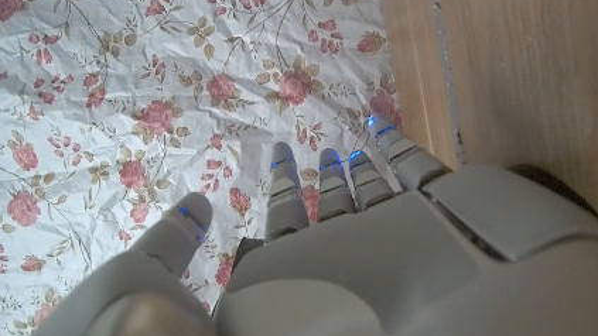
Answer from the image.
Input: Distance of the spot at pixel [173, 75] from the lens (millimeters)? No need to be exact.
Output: Maybe 547 millimeters.
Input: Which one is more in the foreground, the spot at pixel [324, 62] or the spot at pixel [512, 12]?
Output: I'd say the spot at pixel [512, 12].
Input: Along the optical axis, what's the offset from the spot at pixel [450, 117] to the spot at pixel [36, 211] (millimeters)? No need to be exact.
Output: About 330 millimeters further away.
